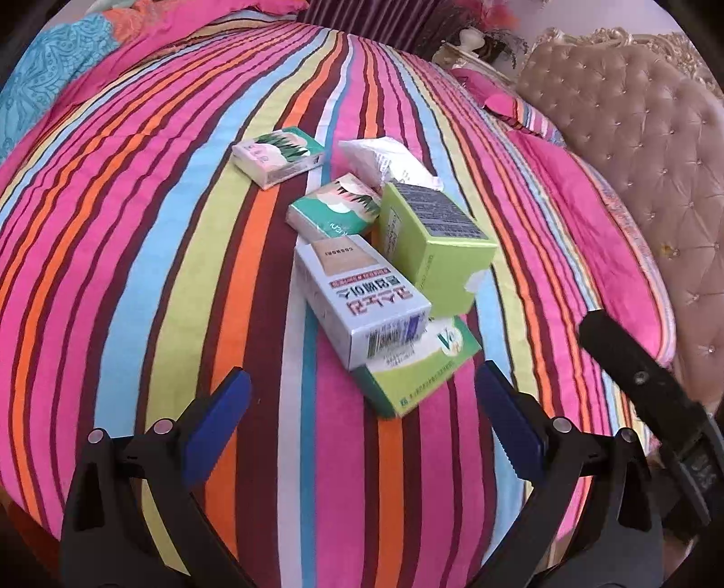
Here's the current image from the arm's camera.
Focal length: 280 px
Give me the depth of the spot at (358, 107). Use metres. 0.350 m.
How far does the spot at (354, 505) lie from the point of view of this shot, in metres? 0.126 m.
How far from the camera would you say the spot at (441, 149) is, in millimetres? 370 mm.
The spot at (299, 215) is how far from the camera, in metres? 0.190 m.
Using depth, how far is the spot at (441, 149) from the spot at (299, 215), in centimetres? 29.5 cm.
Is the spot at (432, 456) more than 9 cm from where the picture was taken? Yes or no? Yes.
